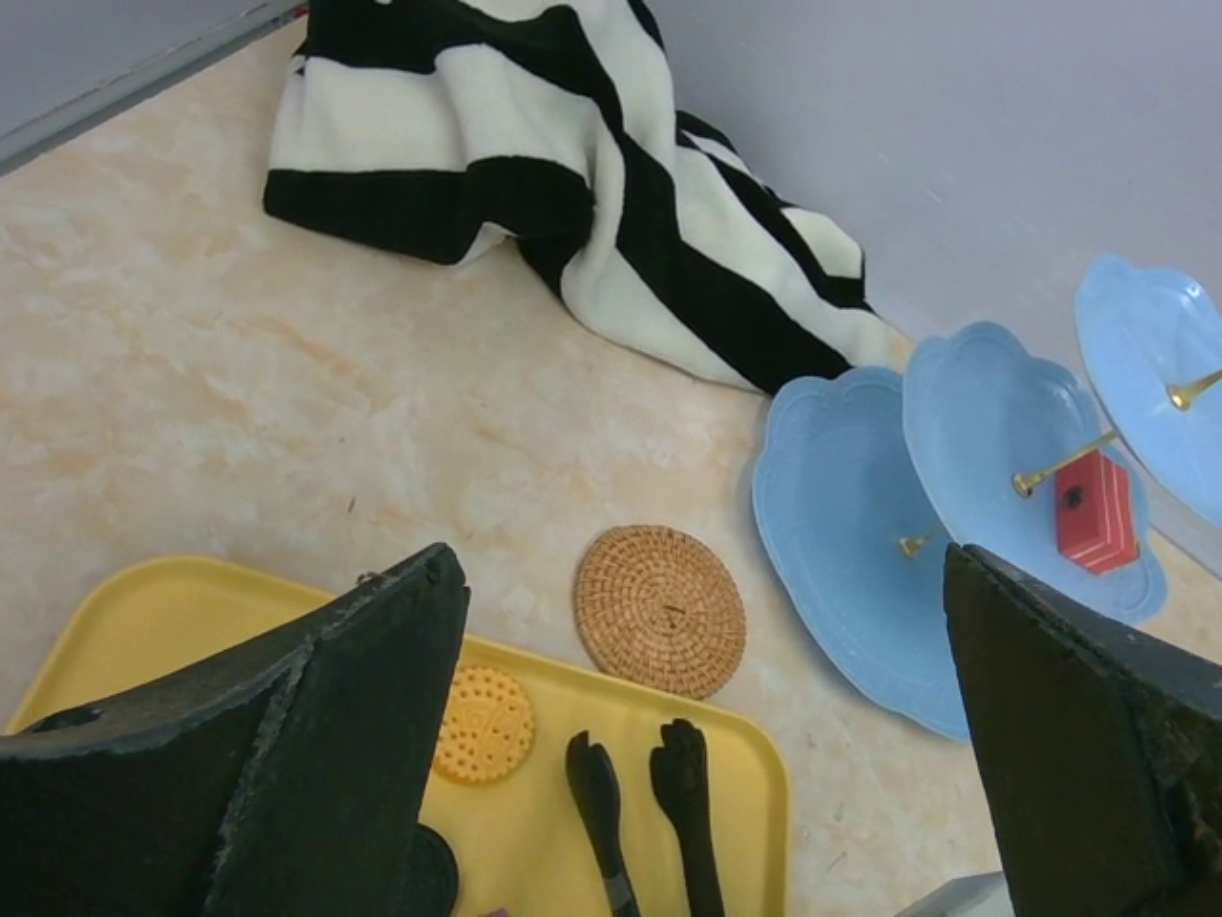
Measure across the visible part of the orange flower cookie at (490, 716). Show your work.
Actual size ≈ 4.5 cm
Edge pixels: (474, 784), (501, 672)
Size in the image = √((501 − 474)² + (784 − 672)²) = 115 px
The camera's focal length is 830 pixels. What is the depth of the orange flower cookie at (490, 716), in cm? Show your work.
Distance from the camera = focal length × actual size / size in the image = 830 × 4.5 / 115 = 32.5 cm
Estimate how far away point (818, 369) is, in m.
0.563
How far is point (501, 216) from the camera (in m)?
0.432
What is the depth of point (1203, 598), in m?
0.729
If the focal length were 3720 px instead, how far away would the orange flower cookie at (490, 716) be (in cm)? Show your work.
Distance from the camera = focal length × actual size / size in the image = 3720 × 4.5 / 115 = 145.6 cm
